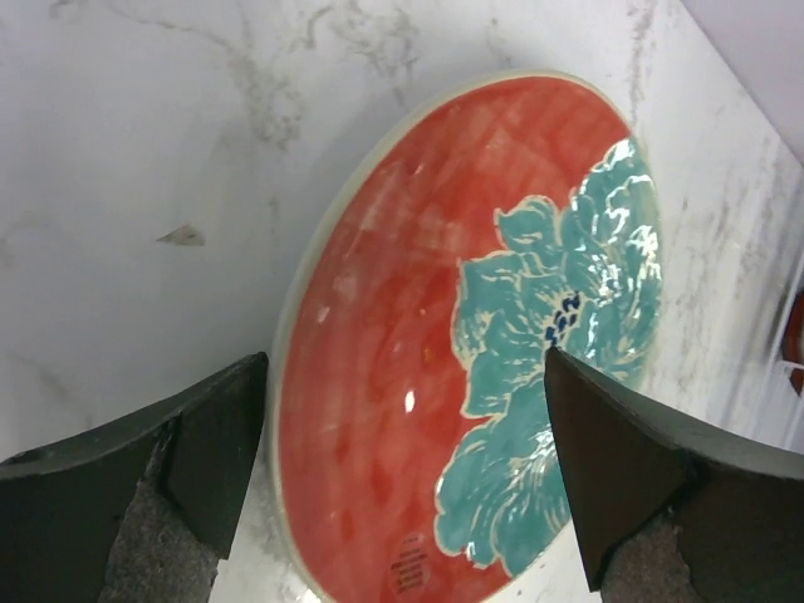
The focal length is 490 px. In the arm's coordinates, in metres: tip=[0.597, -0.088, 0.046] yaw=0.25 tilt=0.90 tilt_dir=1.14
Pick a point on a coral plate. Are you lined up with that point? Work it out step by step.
Coral plate: pixel (402, 314)
Where the gripper would land if lowered straight down: (376, 352)
Error right in the image ≈ 0.012 m
Error up in the image ≈ 0.010 m
Image right, in the arm's axes = (cos(yaw), sin(yaw)) = (cos(0.25), sin(0.25)) = (0.969, 0.247)
Image up, in the arm's axes = (-sin(yaw), cos(yaw)) = (-0.247, 0.969)
Move = error right × image right + error up × image up = 0.012 × (0.969, 0.247) + 0.010 × (-0.247, 0.969) = (0.009, 0.013) m
Target = tip + move = (0.597, -0.088) + (0.009, 0.013) = (0.606, -0.075) m
Distance to move = √(0.009² + 0.013²) = 0.016 m
Lined up (within 0.02 m)? 0.016 < 0.02, so yes
